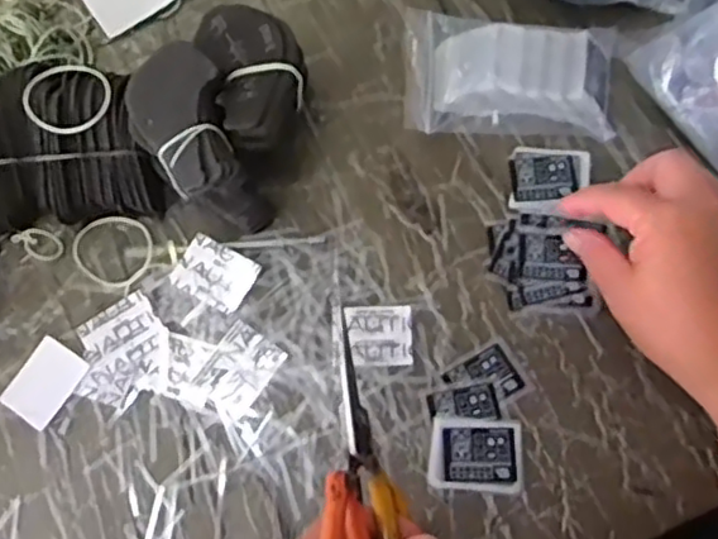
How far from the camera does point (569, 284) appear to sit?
466 mm

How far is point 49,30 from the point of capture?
53.4cm

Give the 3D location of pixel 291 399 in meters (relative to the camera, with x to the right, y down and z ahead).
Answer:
(-0.040, 0.077, 0.451)

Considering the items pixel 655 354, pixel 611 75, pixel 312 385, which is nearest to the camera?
pixel 655 354

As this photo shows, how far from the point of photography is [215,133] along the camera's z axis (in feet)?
1.461

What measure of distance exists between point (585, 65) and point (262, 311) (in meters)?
0.260

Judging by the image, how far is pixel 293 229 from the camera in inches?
19.24

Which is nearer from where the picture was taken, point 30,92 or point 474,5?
point 30,92

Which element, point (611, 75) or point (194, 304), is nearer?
point (194, 304)

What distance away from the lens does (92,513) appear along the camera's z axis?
1.412 feet

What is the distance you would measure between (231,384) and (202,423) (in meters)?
0.028

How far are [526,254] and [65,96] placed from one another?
30.0 cm

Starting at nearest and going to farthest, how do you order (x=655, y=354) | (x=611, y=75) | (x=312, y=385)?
(x=655, y=354) → (x=312, y=385) → (x=611, y=75)

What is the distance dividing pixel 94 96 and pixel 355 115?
0.169 metres

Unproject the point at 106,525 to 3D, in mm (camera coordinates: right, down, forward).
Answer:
(-143, 146, 426)

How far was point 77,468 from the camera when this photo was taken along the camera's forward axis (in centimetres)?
43.9

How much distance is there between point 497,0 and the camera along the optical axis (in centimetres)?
55.0

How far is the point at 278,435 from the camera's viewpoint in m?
0.442

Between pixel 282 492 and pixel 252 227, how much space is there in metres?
0.167

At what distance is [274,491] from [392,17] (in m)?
0.334

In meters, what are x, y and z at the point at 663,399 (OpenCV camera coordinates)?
(0.175, 0.075, 0.443)

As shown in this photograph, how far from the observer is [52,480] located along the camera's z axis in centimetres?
43.7

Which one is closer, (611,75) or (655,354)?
(655,354)
